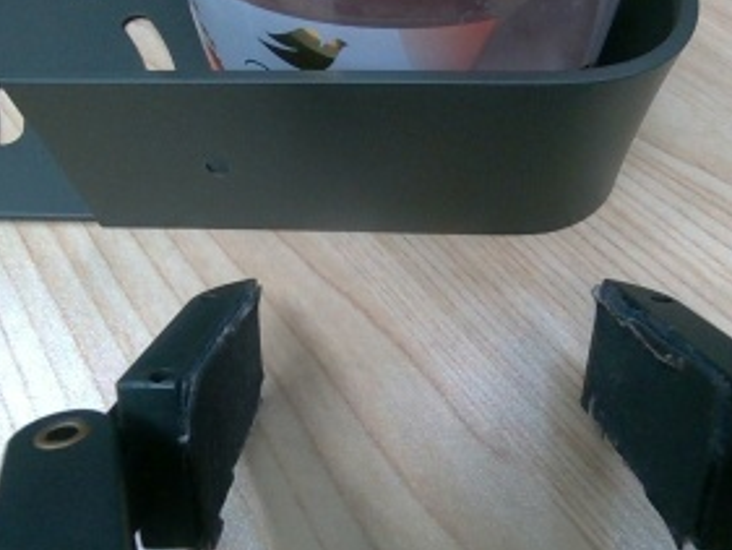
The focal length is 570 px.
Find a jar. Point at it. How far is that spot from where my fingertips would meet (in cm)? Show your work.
Where the fingertips would meet: at (413, 329), depth ~ 11.2 cm
Jar: at (272, 27), depth ~ 9.3 cm
Forward = object depth - fingertip depth = 9.3 - 11.2 = -1.9 cm
Right of the fingertips ~ -2.5 cm
Down from the fingertips ~ -5.1 cm
Distance = sqrt(forward**2 + right**2 + down**2) = sqrt((-1.9)**2 + (-2.5)**2 + (-5.1)**2) = 6.0 cm
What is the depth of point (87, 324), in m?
0.12
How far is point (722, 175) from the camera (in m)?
0.13
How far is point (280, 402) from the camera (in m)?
0.11
